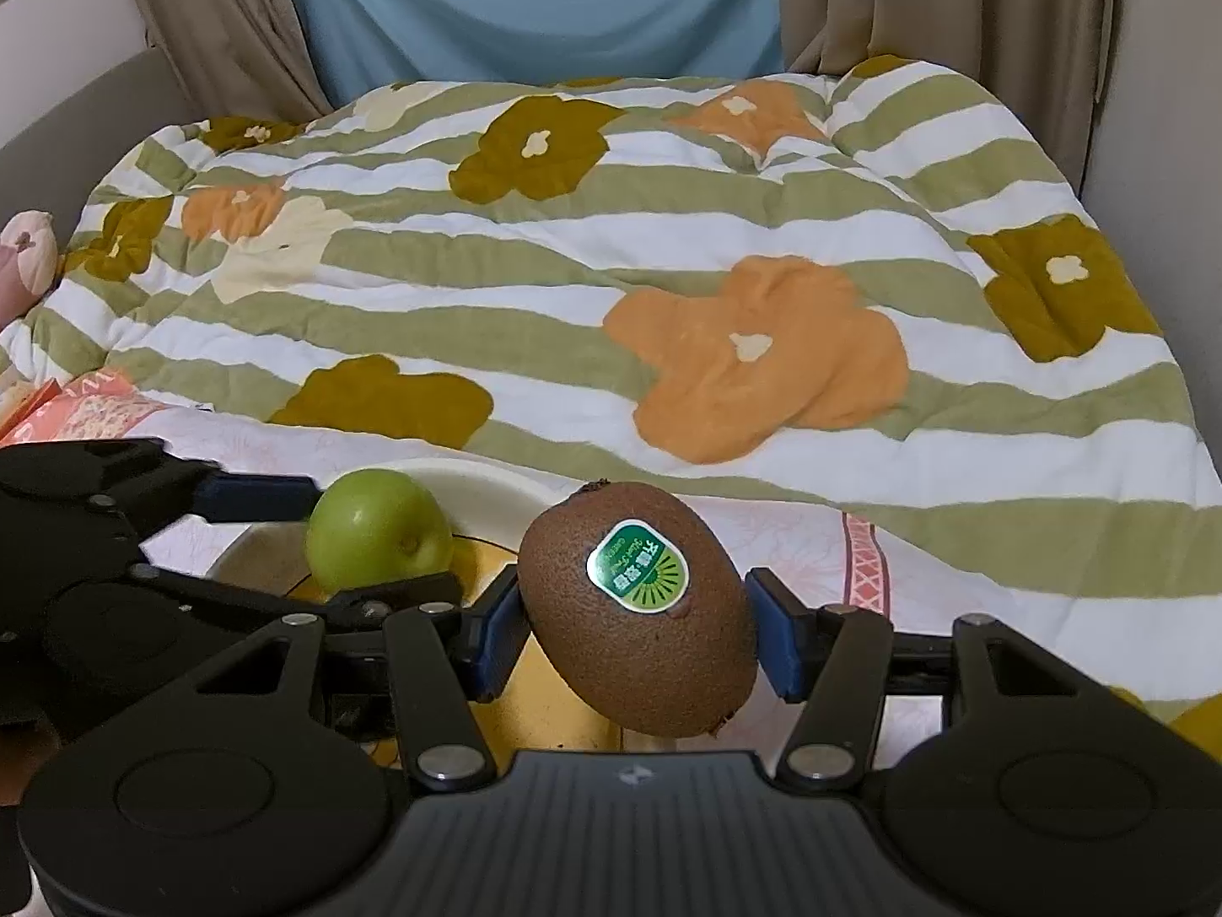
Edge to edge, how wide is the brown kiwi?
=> Somewhere near 1.6 in.
